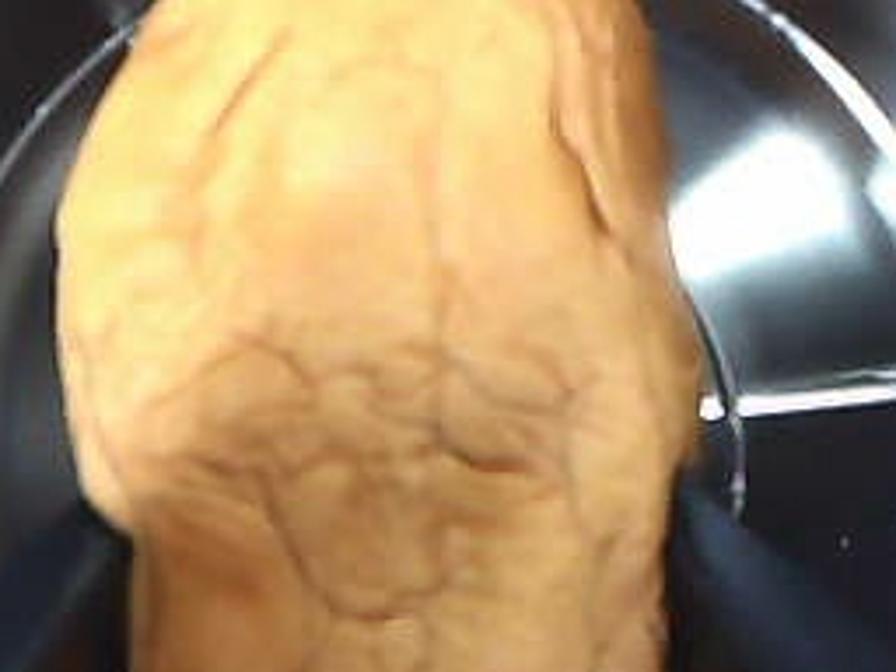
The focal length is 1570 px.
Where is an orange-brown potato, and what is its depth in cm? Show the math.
Pixel: (379, 379)
Edges: (81, 486), (699, 404)
Size in pixels = √((699 - 81)² + (486 - 404)²) = 623 px
True size ≈ 4.4 cm
Distance = focal length · true size / size in pixels = 1570 · 4.4 / 623 = 11.1 cm
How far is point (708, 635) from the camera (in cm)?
10.0
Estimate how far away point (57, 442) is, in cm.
17.7
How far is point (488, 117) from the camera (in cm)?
11.2
